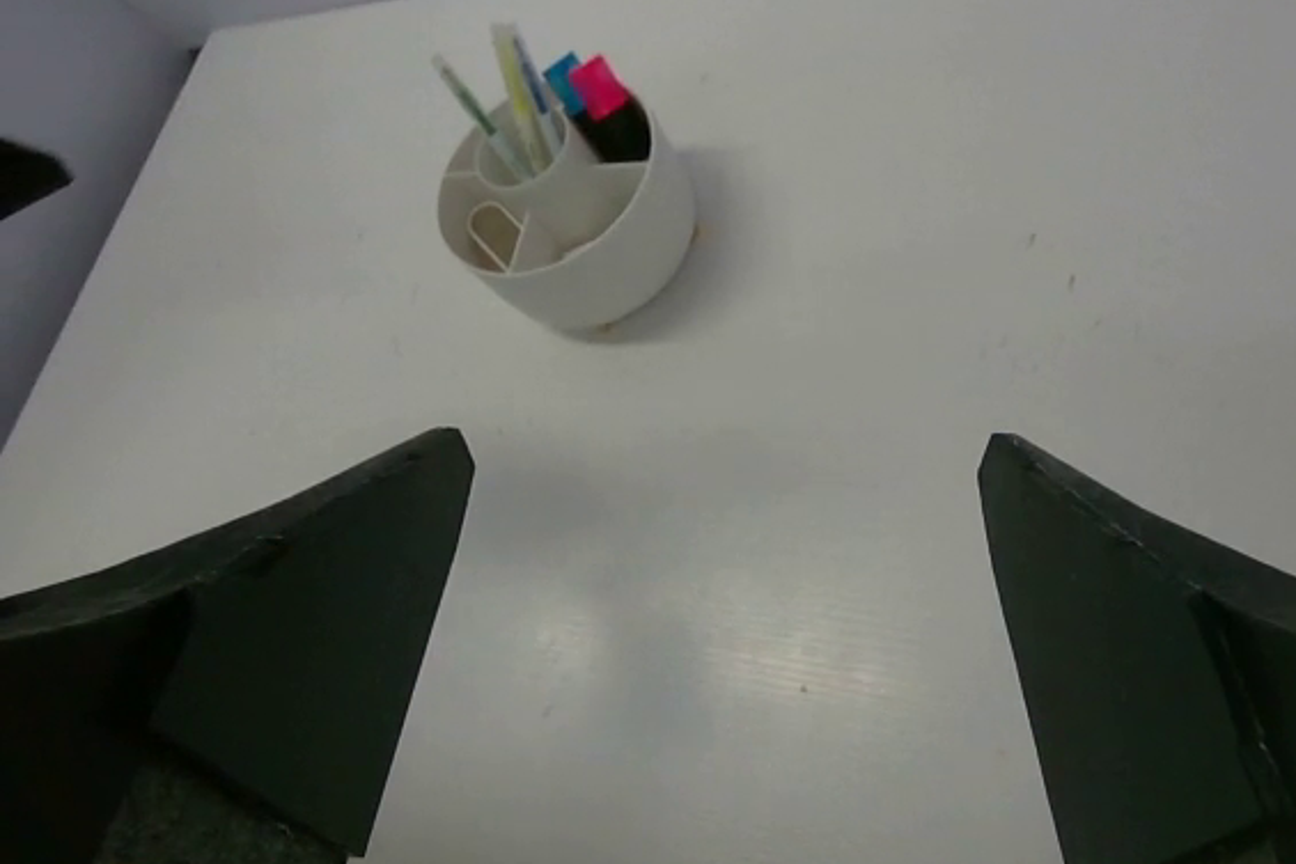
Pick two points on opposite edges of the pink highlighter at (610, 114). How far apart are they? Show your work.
True size ≈ 6.2 cm
Edges: (585, 64), (632, 158)
Size in the image = √((632 − 585)² + (158 − 64)²) = 105 px
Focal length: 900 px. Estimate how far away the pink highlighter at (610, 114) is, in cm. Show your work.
Depth = focal length × true size / size in the image = 900 × 6.2 / 105 = 53.1 cm
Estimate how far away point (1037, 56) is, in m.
0.583
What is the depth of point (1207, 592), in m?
0.081
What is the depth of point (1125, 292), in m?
0.496
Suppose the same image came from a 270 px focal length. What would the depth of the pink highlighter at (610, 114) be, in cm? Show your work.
Depth = focal length × true size / size in the image = 270 × 6.2 / 105 = 15.9 cm
